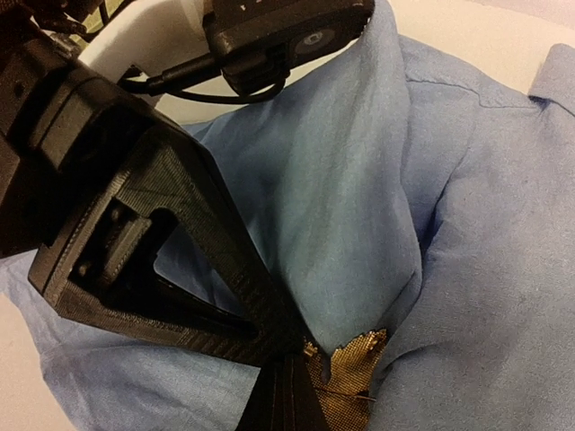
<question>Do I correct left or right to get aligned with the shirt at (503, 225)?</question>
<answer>Right.</answer>
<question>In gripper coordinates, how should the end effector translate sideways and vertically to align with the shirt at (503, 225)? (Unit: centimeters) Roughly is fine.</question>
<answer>Right by 8 centimeters, up by 4 centimeters.</answer>
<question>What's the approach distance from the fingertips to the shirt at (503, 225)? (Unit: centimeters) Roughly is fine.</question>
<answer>Approx. 2 centimeters.</answer>
